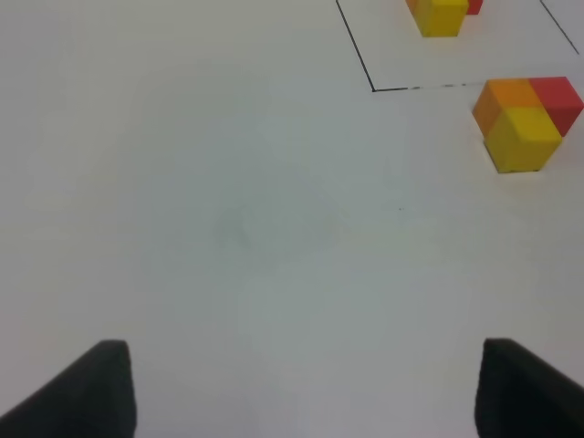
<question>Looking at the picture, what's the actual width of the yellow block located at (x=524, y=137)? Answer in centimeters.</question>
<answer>6.4 centimeters</answer>
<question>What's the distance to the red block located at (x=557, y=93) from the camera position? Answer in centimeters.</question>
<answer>49.3 centimeters</answer>
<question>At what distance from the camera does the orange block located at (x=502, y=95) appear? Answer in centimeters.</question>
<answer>49.2 centimeters</answer>
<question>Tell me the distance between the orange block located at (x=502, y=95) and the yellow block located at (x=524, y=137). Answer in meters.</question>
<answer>0.055 meters</answer>
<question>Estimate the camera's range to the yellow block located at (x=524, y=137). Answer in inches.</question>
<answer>18.0 inches</answer>
